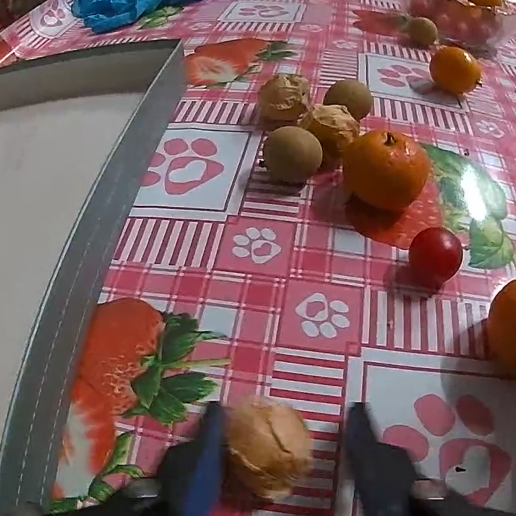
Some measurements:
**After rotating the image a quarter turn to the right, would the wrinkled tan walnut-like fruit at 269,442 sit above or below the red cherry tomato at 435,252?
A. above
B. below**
A

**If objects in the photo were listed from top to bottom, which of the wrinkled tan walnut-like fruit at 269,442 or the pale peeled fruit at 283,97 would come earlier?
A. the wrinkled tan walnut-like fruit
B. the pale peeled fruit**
B

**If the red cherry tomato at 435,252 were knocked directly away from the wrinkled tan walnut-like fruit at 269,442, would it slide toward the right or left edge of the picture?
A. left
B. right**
B

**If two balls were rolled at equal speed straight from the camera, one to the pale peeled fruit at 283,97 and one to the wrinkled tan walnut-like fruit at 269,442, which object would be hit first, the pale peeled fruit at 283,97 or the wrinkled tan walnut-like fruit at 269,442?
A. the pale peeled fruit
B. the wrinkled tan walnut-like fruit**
B

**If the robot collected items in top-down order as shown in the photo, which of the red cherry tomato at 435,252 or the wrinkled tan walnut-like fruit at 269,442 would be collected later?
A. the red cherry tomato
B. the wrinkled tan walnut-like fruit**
B

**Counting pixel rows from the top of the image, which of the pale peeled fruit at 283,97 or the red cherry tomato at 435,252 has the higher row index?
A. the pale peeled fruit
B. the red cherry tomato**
B

